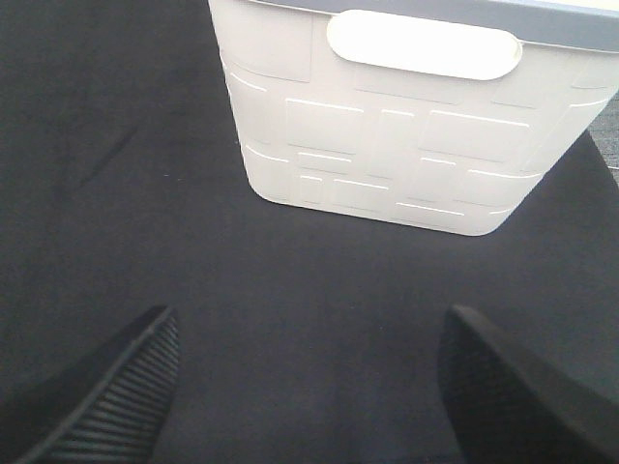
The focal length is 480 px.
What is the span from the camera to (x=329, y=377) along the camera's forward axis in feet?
1.046

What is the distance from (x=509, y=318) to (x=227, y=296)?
202 mm

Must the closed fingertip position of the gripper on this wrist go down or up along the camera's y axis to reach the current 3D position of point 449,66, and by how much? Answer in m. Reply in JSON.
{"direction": "up", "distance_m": 0.104}

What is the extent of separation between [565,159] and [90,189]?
41.2 cm

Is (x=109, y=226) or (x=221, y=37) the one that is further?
(x=109, y=226)

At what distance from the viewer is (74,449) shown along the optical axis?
0.224 feet

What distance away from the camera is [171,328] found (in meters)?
0.112

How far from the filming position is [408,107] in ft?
0.891

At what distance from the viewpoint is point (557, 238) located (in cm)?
38.9

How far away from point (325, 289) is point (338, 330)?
3.2 centimetres

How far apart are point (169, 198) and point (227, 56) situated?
0.528ft

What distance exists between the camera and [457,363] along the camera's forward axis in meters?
0.109

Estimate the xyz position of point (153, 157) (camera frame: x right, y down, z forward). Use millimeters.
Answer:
(-135, -50, 419)

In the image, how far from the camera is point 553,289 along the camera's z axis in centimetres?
36.2

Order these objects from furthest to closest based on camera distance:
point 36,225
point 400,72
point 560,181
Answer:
1. point 560,181
2. point 36,225
3. point 400,72

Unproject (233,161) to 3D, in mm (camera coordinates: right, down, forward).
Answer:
(-66, -47, 420)

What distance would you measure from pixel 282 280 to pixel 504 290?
0.164 meters

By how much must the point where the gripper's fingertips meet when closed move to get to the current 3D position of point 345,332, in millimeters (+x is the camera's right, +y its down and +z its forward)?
(25, 50, 216)

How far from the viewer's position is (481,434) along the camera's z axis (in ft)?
0.322

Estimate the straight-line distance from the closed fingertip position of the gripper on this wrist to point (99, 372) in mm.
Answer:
52

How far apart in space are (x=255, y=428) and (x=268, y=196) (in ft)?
0.563

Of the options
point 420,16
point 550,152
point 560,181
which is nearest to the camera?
point 420,16

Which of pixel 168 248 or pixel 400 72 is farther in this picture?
pixel 168 248

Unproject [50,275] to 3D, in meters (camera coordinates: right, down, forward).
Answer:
(-0.187, 0.043, 0.352)

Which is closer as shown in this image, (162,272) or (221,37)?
(221,37)

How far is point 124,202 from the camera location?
391mm

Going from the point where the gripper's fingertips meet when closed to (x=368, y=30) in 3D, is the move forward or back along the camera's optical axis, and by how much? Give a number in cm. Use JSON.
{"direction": "forward", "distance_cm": 10.8}
